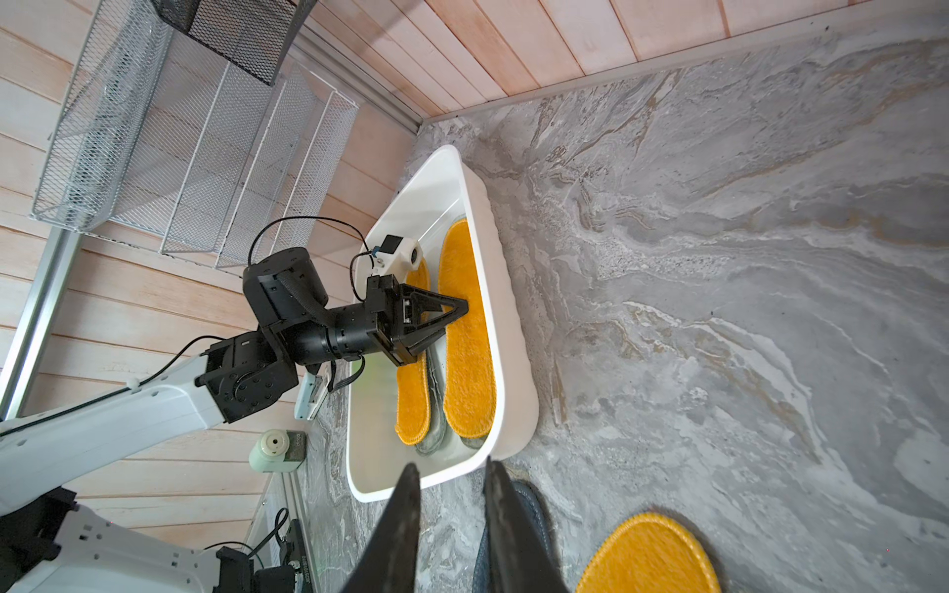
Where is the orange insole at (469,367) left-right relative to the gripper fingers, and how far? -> 1.2 centimetres right
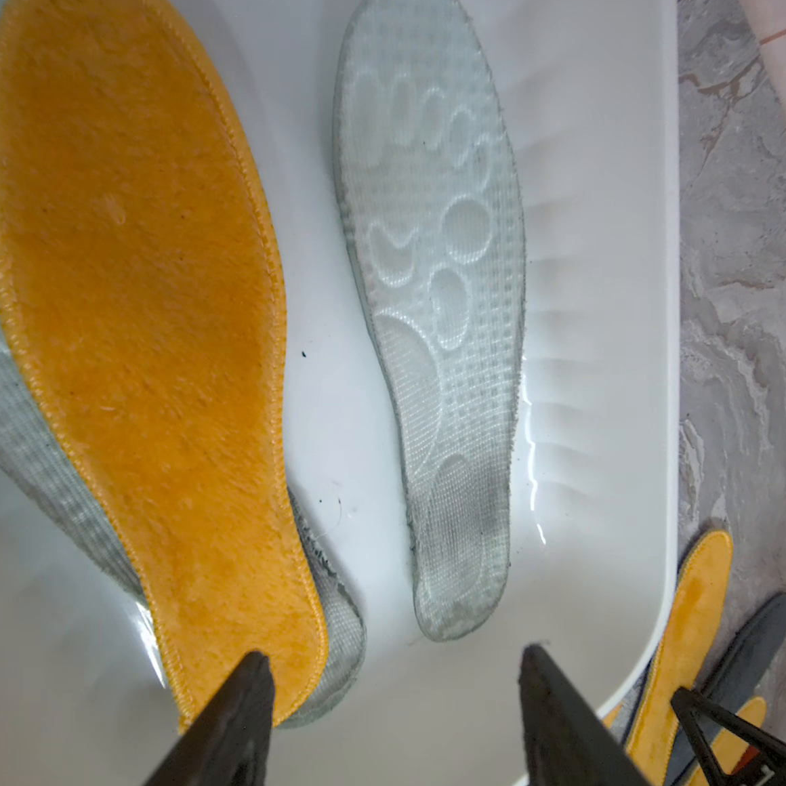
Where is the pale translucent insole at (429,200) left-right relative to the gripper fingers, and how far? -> 1.3 centimetres right
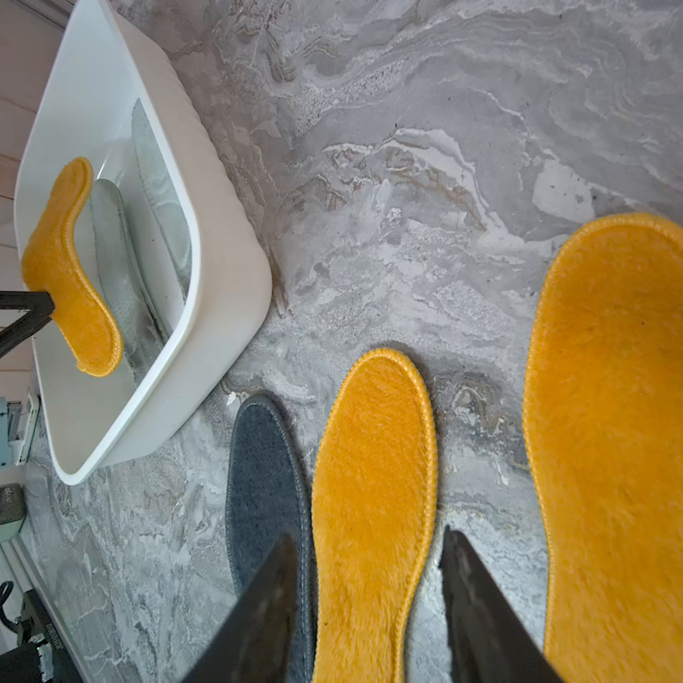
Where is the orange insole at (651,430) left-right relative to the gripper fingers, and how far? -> 10.5 centimetres right
